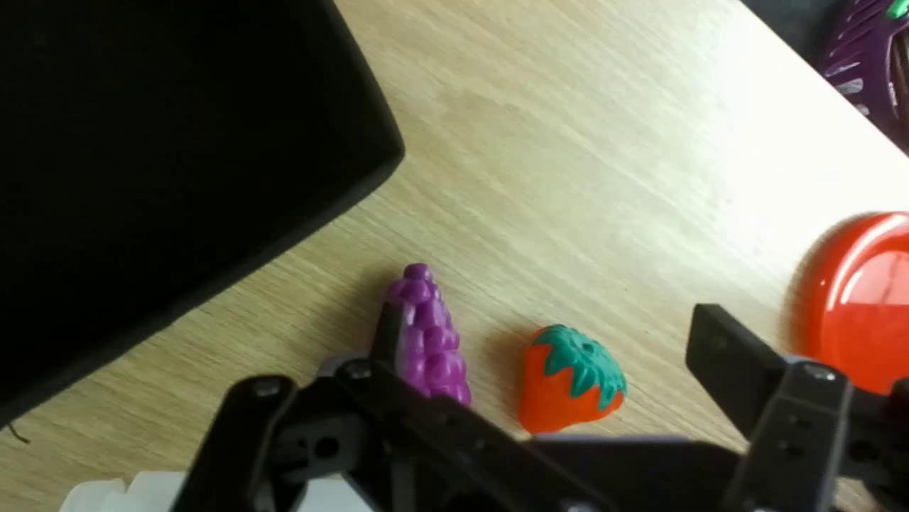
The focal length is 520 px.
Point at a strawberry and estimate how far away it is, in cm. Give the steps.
Location: (564, 392)
Edges: (523, 376), (626, 389)
Size in pixels = √((626 − 523)² + (389 − 376)²) = 104 px
True size ≈ 4.2 cm
Depth = focal length × true size ÷ size in pixels = 520 × 4.2 ÷ 104 = 21.0 cm
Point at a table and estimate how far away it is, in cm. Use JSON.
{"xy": [561, 184], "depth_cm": 24.5}
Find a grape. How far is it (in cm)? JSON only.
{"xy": [434, 342], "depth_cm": 19.7}
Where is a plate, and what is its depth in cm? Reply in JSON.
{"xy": [867, 334], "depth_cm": 30.6}
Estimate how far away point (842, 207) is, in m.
0.298
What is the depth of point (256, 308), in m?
0.209
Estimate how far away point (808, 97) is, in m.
0.286
